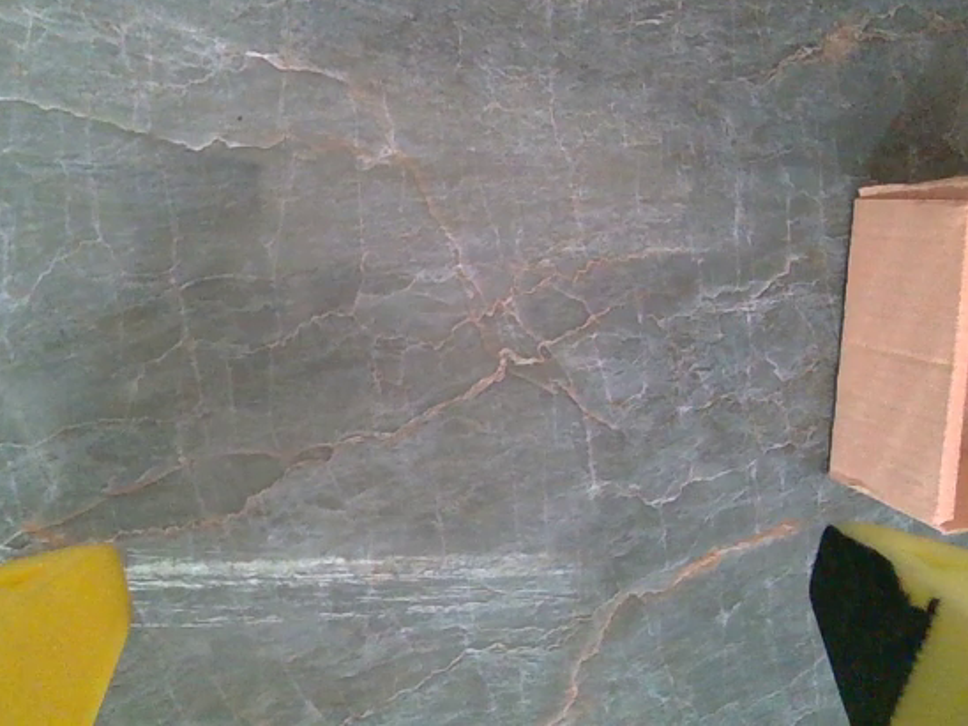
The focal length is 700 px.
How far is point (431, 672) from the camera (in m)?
0.206
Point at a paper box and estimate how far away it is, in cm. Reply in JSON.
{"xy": [931, 435], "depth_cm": 21.2}
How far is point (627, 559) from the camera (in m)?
0.225
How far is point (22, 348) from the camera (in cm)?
15.6
